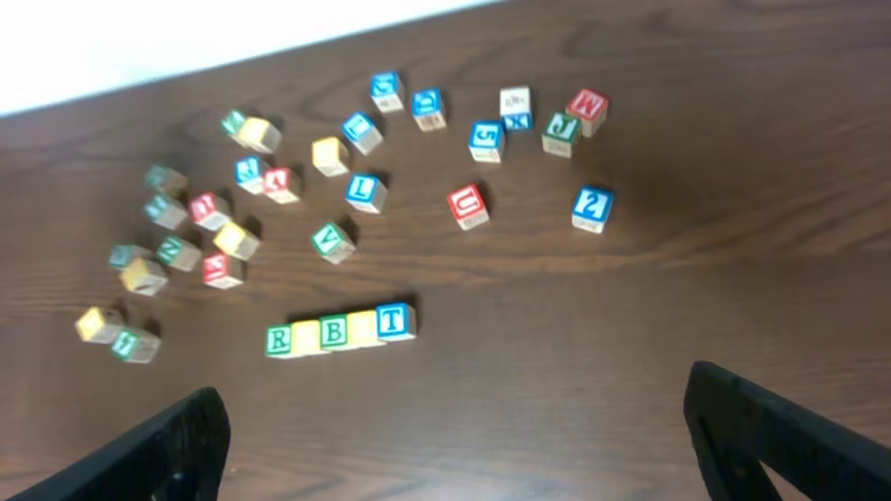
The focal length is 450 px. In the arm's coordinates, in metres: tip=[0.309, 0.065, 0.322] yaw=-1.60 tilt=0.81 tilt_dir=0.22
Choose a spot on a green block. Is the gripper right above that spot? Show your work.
Green block: at (564, 125)
Going straight down, the gripper lands at: (537, 415)
Gap right in the image ≈ 0.045 m
Gap up in the image ≈ 0.266 m
Image right, in the arm's axes = (cos(yaw), sin(yaw)) = (cos(-1.60), sin(-1.60)) = (-0.029, -1.000)
Image up, in the arm's axes = (-sin(yaw), cos(yaw)) = (1.000, -0.029)
Move = gap right × image right + gap up × image up = 0.045 × (-0.029, -1.000) + 0.266 × (1.000, -0.029) = (0.265, -0.053) m
Target = tip + move = (0.309, 0.065) + (0.265, -0.053) = (0.574, 0.012) m
Distance to move = √(0.265² + (-0.053)²) = 0.270 m
Lined up (within 0.02 m)? 0.270 ≥ 0.02, so no
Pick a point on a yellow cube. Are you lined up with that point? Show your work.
Yellow cube: at (364, 319)
Going straight down, the gripper lands at: (537, 415)
Gap right in the image ≈ -0.157 m
Gap up in the image ≈ 0.086 m
Image right, in the arm's axes = (cos(yaw), sin(yaw)) = (cos(-1.60), sin(-1.60)) = (-0.029, -1.000)
Image up, in the arm's axes = (-sin(yaw), cos(yaw)) = (1.000, -0.029)
Move = gap right × image right + gap up × image up = -0.157 × (-0.029, -1.000) + 0.086 × (1.000, -0.029) = (0.091, 0.155) m
Target = tip + move = (0.309, 0.065) + (0.091, 0.155) = (0.400, 0.220) m
Distance to move = √(0.091² + 0.155²) = 0.180 m
Lined up (within 0.02 m)? 0.180 ≥ 0.02, so no
